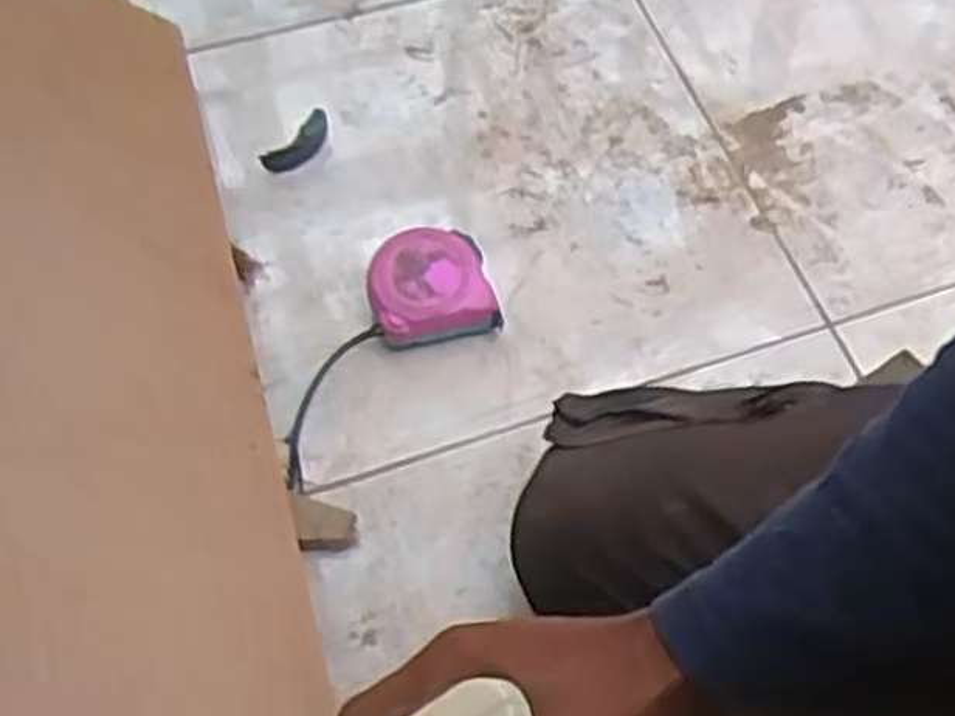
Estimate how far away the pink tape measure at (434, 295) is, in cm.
75.0
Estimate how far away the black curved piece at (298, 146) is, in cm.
83.2
